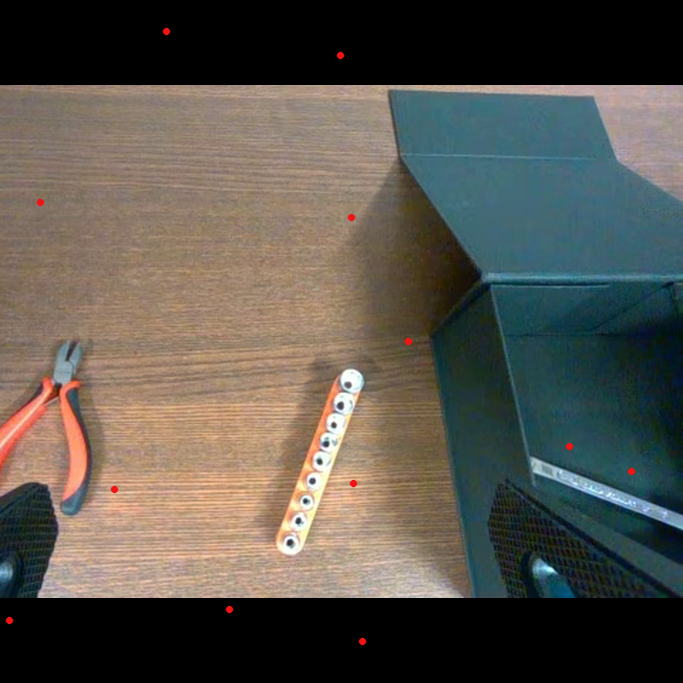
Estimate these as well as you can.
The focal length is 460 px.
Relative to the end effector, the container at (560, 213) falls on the right.
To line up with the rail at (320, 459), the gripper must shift right.
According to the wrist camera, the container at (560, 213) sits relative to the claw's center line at 1 cm up.
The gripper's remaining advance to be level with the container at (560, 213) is 27 cm.
